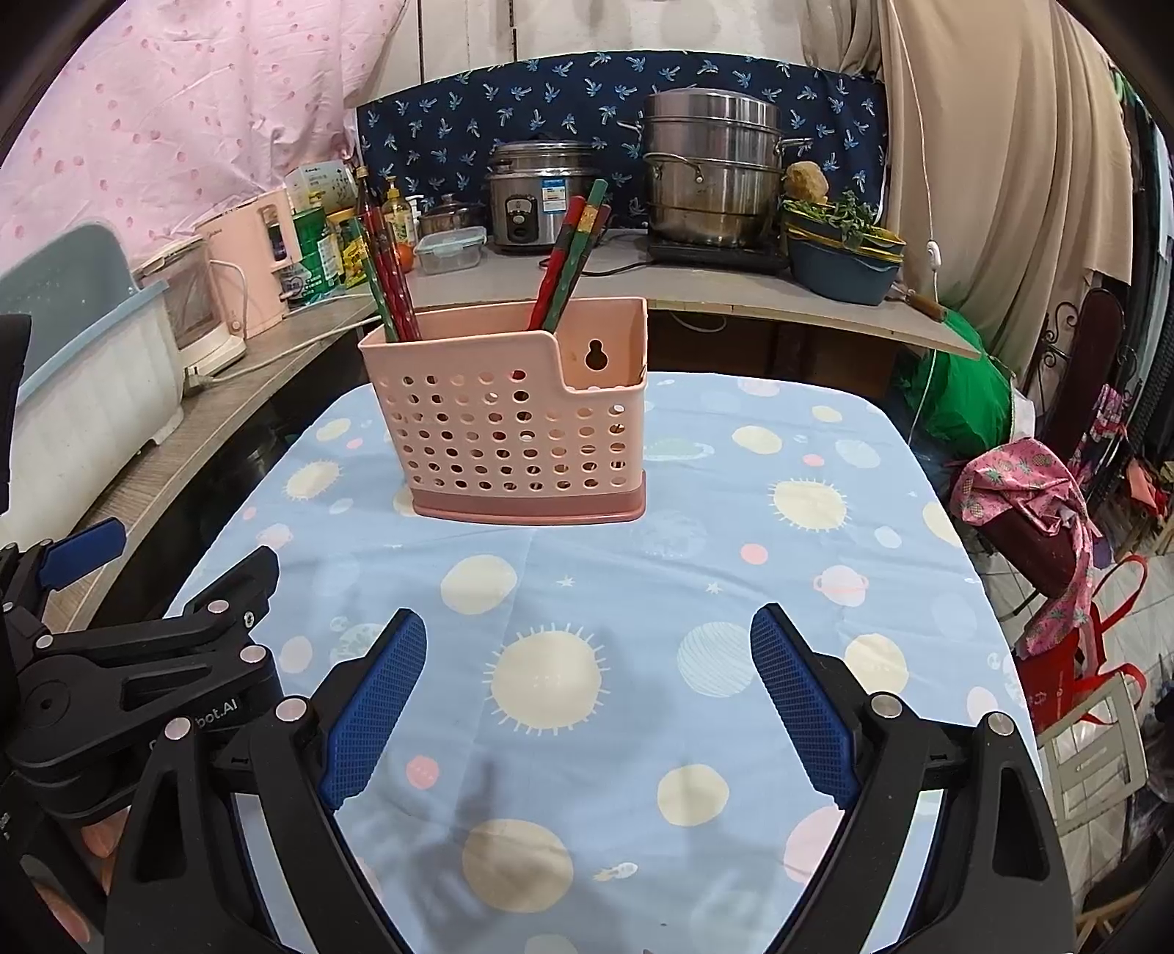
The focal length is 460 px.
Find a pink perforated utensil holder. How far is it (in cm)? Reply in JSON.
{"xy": [511, 425], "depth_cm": 28.6}
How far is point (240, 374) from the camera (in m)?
0.47
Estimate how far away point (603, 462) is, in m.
0.31
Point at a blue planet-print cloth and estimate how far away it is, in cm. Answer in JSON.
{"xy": [588, 780], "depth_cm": 19.8}
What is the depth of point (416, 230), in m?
0.98
